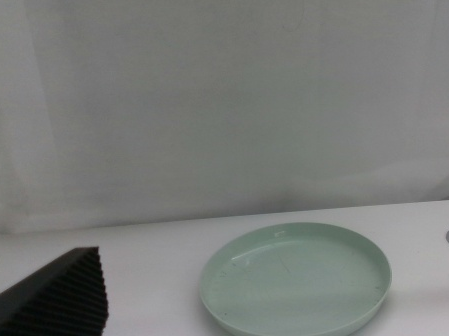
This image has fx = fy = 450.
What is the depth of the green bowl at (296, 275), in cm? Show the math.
Real span ≈ 18.5 cm
Opposite edges: (201, 279), (391, 279)
Span in the image = 391 − 201 = 190 px
Distance = focal length × real span ÷ span in the image = 450 × 18.5 ÷ 190 = 43.8 cm
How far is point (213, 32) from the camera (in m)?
0.54
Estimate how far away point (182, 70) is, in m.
0.56
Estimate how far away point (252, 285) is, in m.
0.45
